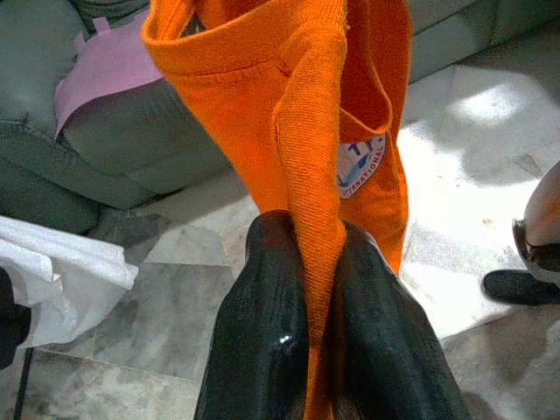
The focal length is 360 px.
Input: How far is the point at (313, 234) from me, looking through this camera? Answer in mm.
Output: 71 millimeters.
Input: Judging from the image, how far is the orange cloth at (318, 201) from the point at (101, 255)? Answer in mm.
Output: 876 millimeters.
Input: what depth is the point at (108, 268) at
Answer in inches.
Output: 32.6 inches.
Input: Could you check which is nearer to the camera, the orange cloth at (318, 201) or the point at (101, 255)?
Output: The orange cloth at (318, 201).
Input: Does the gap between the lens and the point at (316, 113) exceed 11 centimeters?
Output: No.
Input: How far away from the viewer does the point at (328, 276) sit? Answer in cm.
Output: 7.0 centimeters.
